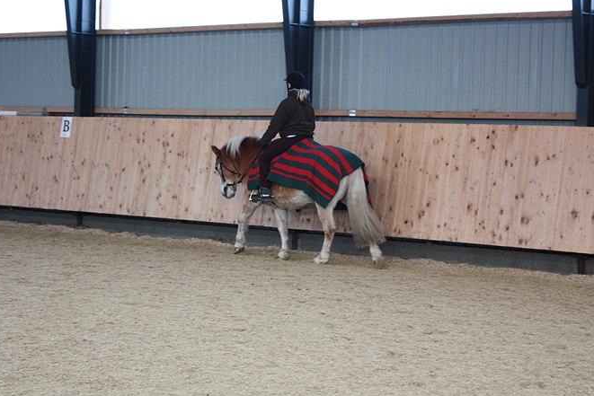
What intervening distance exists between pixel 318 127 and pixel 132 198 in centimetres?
307

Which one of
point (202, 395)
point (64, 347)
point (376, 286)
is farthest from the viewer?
point (376, 286)

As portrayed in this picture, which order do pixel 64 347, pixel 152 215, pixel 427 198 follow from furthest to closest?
1. pixel 152 215
2. pixel 427 198
3. pixel 64 347

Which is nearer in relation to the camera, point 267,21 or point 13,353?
point 13,353

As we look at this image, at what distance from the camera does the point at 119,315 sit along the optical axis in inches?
248

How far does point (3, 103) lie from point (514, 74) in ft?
30.7

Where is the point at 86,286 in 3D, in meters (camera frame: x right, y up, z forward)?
(-2.06, -0.86, 7.49)

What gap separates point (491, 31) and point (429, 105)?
130 cm

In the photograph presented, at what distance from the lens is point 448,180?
9.23 meters

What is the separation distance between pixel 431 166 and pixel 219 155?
2.64m

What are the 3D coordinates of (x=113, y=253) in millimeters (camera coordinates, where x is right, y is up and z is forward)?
(-2311, -702, 9646)

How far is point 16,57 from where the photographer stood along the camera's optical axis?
1411cm

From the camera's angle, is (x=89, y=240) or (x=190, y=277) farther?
(x=89, y=240)

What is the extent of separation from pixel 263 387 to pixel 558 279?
4972mm

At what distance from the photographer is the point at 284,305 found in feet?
22.4

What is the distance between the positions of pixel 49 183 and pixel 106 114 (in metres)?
2.02

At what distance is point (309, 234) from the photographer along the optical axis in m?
10.4

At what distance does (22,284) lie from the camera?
750cm

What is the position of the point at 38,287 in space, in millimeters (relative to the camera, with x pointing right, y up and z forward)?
(-2485, -863, 7344)

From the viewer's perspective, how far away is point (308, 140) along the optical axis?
907 cm

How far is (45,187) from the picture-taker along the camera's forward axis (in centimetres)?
1203

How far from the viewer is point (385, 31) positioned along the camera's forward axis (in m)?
11.1

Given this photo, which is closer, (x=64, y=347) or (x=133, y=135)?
(x=64, y=347)
